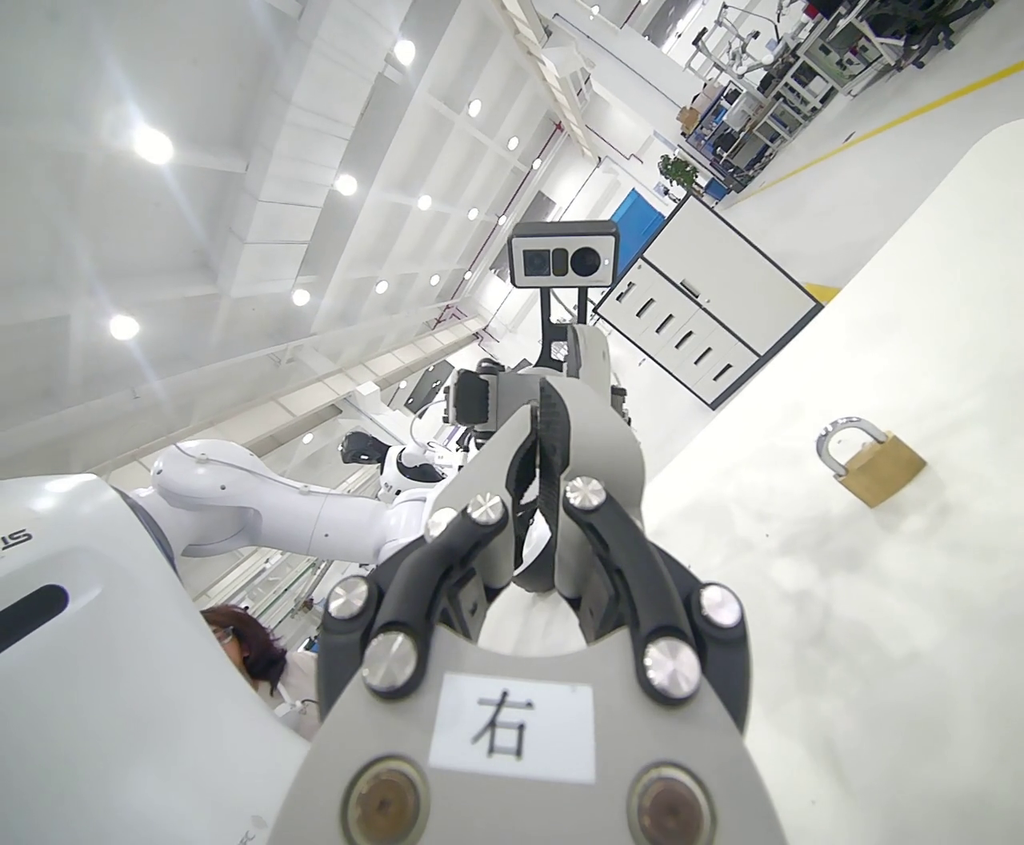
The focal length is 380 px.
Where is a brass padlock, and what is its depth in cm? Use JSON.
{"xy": [886, 465], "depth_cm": 22.8}
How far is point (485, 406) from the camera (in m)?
0.206
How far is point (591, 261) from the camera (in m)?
0.225
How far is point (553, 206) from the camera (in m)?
5.903
